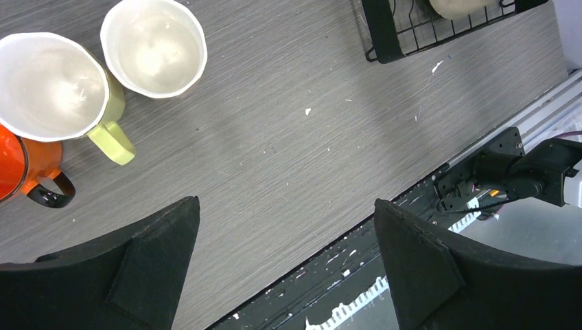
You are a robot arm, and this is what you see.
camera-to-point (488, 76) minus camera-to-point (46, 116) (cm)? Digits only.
27.5

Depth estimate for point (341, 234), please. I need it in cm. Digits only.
45.7

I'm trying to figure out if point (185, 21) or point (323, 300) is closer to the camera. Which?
point (185, 21)

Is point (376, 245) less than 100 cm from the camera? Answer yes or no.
Yes.

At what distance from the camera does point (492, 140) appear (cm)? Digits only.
52.3

